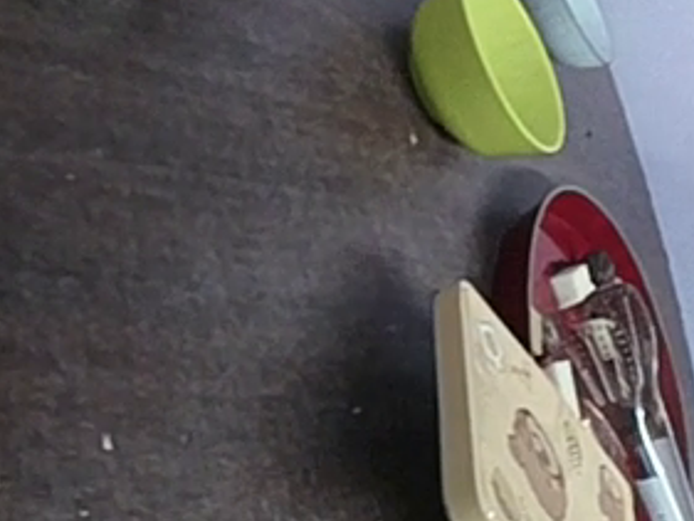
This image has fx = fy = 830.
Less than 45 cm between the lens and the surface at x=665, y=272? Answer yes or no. no
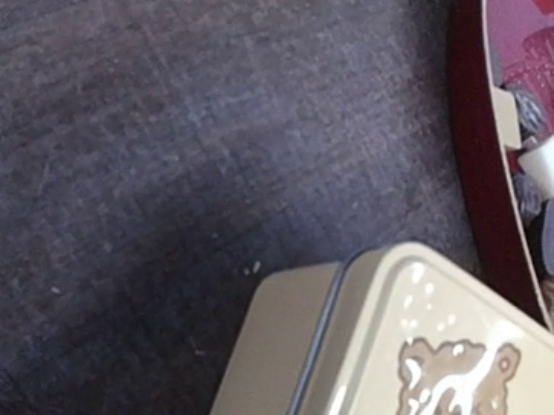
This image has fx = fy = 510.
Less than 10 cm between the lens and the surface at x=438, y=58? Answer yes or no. no
